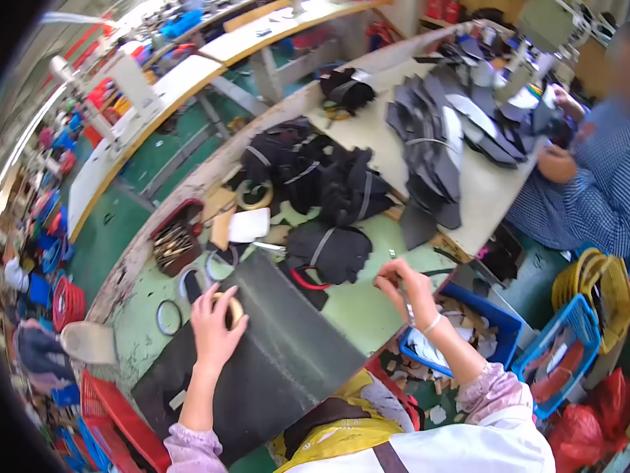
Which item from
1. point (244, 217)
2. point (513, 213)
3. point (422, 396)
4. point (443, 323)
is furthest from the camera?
point (422, 396)

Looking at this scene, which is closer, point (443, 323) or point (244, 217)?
point (443, 323)

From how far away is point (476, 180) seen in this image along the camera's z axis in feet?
1.465

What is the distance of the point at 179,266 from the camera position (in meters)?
0.502

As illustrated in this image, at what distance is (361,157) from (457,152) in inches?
8.41

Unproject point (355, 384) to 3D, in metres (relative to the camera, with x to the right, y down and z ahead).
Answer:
(0.088, 0.362, 0.508)

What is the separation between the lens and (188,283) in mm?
507

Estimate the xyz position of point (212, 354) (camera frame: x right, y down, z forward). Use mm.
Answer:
(-175, 192, 343)

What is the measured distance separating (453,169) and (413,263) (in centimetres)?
20.0

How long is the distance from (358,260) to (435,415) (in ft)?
3.612

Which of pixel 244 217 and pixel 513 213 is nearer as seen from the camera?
pixel 244 217

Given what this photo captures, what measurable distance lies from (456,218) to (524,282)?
3.611 feet

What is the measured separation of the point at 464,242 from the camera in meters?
0.407

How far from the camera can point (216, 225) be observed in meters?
0.519

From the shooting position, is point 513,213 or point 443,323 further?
point 513,213

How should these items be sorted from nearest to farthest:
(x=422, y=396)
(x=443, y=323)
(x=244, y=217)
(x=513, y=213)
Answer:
1. (x=443, y=323)
2. (x=244, y=217)
3. (x=513, y=213)
4. (x=422, y=396)

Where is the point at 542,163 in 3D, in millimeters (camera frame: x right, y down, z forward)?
(625, -205, 425)

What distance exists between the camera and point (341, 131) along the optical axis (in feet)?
1.789

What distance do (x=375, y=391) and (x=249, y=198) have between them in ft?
1.804

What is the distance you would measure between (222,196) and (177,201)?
0.380ft

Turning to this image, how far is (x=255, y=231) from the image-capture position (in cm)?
49.3

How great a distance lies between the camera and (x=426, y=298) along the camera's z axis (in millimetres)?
341

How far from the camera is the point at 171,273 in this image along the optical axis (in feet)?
1.635
